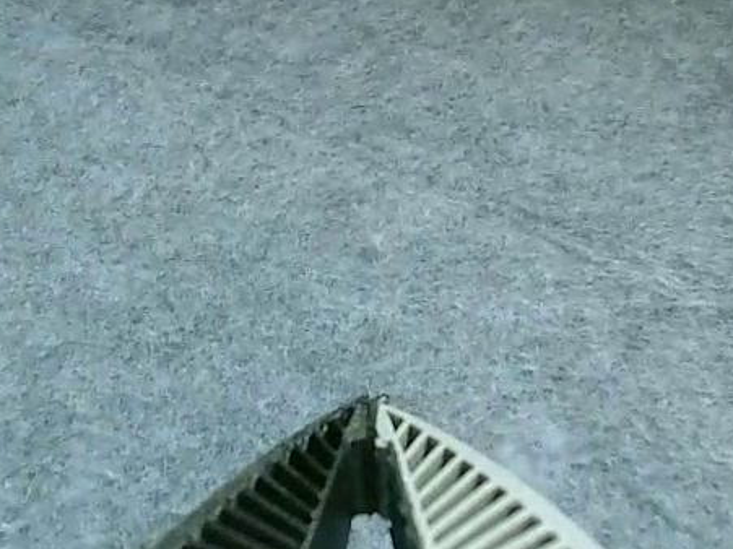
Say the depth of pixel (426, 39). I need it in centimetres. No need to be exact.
roughly 30cm
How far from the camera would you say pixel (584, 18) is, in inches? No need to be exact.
roughly 11in
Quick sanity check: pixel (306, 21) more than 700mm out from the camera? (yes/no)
no
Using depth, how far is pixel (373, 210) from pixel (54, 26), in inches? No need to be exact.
roughly 8in
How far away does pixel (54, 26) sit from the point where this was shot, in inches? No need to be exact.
roughly 14in
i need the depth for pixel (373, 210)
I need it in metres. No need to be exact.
roughly 0.25m
